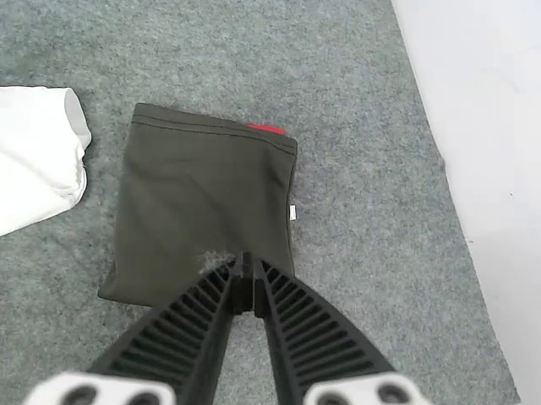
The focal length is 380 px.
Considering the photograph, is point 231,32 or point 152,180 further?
point 231,32

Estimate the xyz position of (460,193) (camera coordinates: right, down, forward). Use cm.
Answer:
(23.0, -1.2, 48.4)

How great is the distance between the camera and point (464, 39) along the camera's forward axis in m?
0.453

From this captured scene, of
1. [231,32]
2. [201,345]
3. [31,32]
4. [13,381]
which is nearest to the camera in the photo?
[201,345]

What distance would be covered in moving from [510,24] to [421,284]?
0.299 meters

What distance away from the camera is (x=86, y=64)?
350 mm

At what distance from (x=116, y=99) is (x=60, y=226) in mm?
125

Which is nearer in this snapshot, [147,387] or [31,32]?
[147,387]

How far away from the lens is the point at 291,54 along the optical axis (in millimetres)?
444

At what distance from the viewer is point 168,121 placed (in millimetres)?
331

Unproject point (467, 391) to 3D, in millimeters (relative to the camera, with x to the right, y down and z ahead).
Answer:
(212, 213, 428)

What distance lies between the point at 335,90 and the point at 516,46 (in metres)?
0.194

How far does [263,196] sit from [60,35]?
23.7 cm

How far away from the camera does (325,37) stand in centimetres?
47.2

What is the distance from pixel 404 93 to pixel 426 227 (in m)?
0.179

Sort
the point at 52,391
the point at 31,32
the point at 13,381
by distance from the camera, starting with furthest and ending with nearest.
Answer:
the point at 31,32, the point at 13,381, the point at 52,391

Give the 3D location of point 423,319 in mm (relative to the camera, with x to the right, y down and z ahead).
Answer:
(163, 131, 429)

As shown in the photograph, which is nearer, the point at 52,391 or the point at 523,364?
the point at 52,391

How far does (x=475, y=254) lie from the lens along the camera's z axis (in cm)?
47.6

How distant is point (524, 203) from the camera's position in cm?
42.0

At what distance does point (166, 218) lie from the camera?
30.8cm

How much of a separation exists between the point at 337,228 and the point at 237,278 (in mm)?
303

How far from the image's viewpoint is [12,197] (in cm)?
30.3
